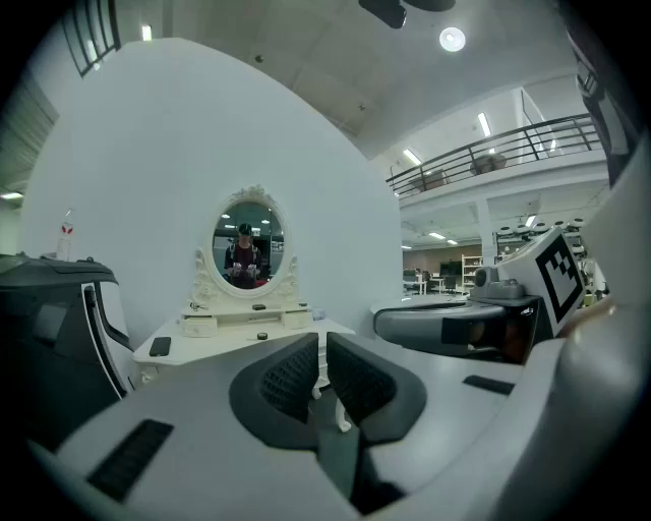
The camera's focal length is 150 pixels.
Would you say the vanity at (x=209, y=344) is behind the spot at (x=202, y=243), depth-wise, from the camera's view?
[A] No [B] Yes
A

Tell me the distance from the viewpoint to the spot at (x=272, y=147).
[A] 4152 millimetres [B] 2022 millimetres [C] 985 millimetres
C

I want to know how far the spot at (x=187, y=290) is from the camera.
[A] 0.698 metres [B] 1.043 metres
A

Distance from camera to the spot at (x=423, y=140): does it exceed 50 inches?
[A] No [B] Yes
B

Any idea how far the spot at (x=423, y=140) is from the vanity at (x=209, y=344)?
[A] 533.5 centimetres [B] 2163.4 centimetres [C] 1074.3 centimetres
A

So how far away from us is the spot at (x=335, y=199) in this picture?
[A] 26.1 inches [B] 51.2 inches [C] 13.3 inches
B

